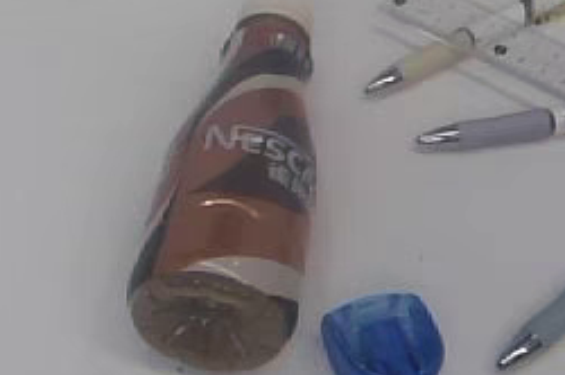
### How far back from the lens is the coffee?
About 14.7in.

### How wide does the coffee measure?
About 2.1in.

